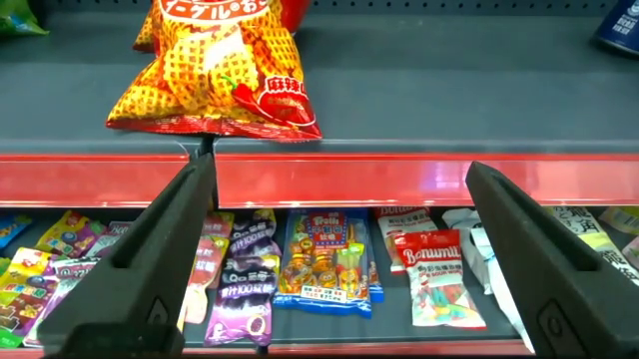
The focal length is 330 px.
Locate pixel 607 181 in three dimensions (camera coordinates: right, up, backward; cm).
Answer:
(22.2, 0.3, -25.2)

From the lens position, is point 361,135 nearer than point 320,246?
Yes

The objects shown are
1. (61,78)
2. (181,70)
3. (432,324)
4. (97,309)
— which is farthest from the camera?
(432,324)

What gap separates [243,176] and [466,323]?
0.472 meters

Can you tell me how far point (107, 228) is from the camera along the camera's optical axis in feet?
2.147

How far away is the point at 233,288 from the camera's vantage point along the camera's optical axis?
55.6cm

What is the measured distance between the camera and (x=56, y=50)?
357 millimetres

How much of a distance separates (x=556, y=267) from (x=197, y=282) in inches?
21.78

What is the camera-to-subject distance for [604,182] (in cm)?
25.2

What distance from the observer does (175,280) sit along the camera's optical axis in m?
0.087

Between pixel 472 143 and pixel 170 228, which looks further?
pixel 472 143

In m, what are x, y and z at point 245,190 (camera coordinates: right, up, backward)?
(-0.053, -0.004, -0.239)

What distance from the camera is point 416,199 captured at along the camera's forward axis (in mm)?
249

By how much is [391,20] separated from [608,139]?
0.939ft

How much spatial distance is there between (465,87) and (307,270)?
0.383 m

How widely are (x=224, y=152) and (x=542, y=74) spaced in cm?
33.0

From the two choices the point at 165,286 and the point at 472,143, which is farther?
the point at 472,143

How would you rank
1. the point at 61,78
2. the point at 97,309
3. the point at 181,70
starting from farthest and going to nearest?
the point at 61,78
the point at 181,70
the point at 97,309

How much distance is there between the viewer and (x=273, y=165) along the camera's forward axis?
23.4 centimetres

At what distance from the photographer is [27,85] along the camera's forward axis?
11.83 inches

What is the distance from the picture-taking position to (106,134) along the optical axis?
9.67 inches

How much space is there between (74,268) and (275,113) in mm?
562

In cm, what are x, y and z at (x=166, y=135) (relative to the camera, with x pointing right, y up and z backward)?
(-11.2, 3.7, -24.2)
